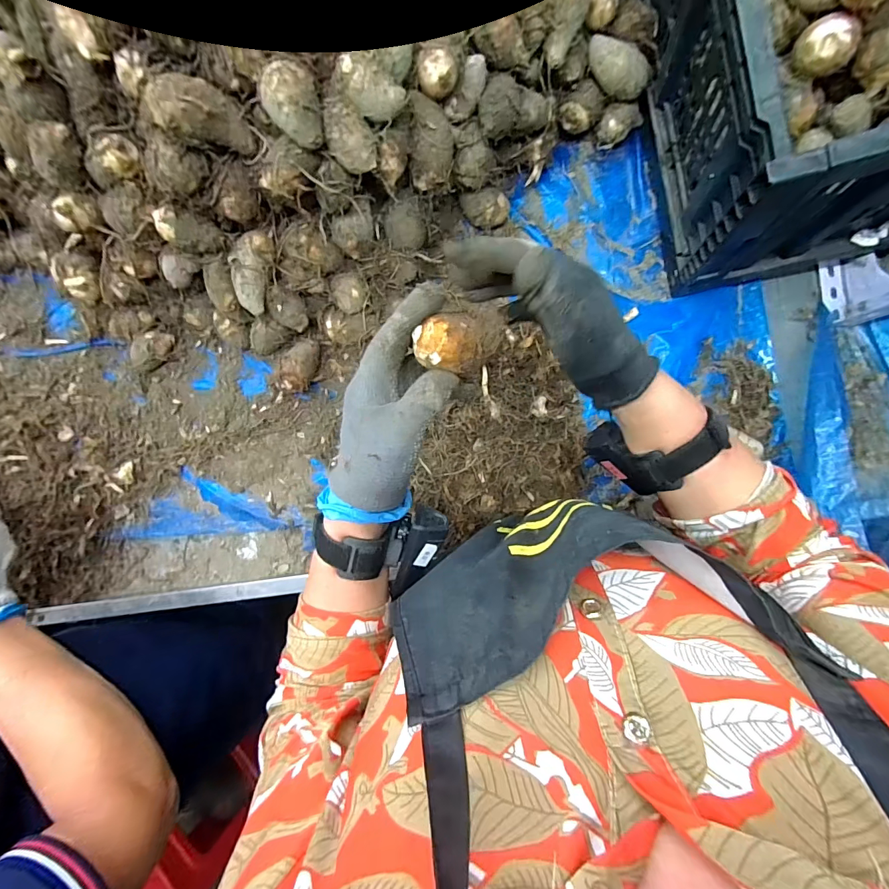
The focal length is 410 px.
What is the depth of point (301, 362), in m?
0.47
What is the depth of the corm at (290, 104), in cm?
32.6
